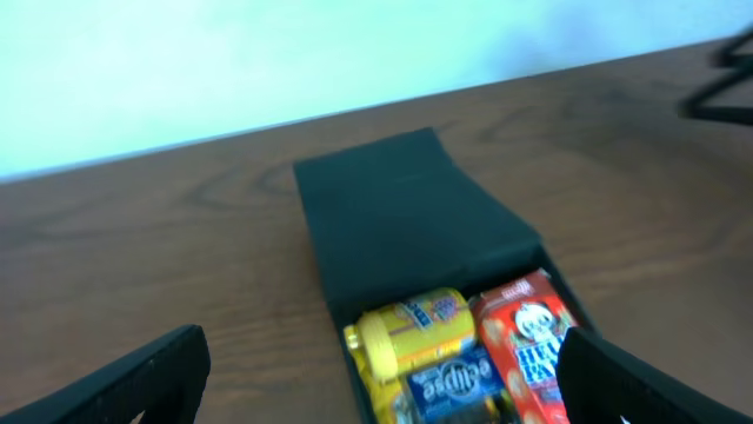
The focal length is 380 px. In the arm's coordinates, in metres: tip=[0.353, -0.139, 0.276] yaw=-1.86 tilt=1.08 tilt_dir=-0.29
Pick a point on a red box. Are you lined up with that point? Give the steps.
Red box: at (524, 318)
Where the gripper would land, going straight down: below the picture
Offset right in the picture ≈ 0.117 m
Offset up in the picture ≈ 0.082 m
Picture right, in the arm's axes = (cos(yaw), sin(yaw)) = (cos(-1.86), sin(-1.86)) = (-0.285, -0.958)
Picture up, in the arm's axes = (-sin(yaw), cos(yaw)) = (0.958, -0.285)
Move = offset right × picture right + offset up × picture up = 0.117 × (-0.285, -0.958) + 0.082 × (0.958, -0.285) = (0.045, -0.135) m
Target = tip + move = (0.353, -0.139) + (0.045, -0.135) = (0.398, -0.274) m
Length of the move = √(0.045² + (-0.135)²) = 0.142 m
Lined up (within 0.02 m)? 0.142 ≥ 0.02, so no
